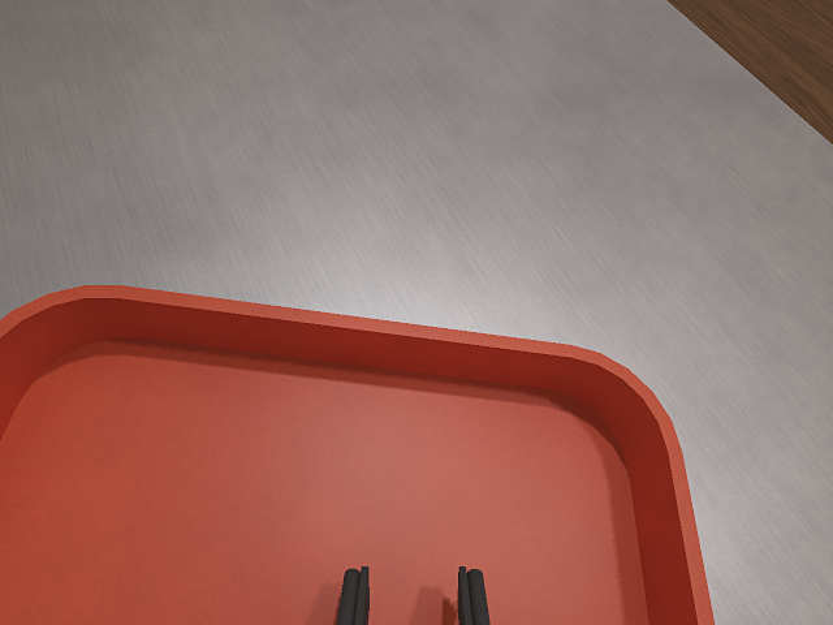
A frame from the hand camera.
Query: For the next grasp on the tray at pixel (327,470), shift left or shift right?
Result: left
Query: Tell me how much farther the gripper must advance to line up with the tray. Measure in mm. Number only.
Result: 23
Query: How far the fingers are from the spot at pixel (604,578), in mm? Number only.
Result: 46
